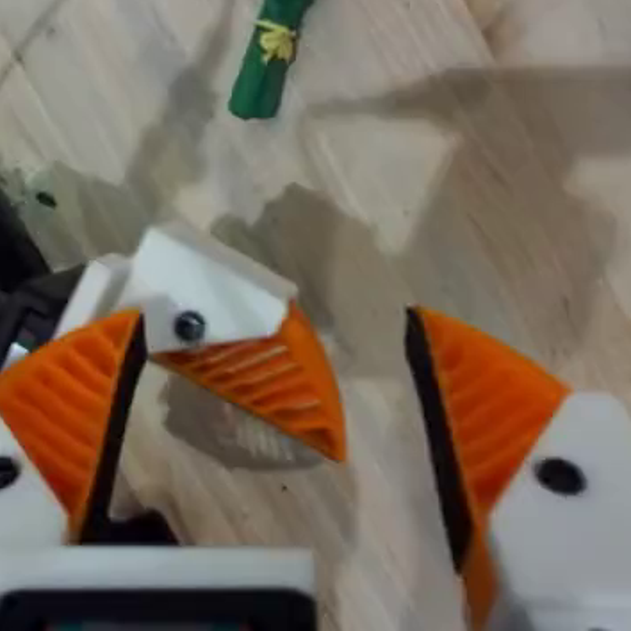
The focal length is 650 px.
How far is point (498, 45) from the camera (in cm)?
32.0
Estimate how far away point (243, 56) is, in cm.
35.5
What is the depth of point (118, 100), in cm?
38.1
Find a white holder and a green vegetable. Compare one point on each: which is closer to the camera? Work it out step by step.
White holder: at (202, 295), depth ≈ 20.7 cm
Green vegetable: at (271, 54), depth ≈ 32.9 cm
Depths: 20.7 < 32.9
Closer to the camera: white holder
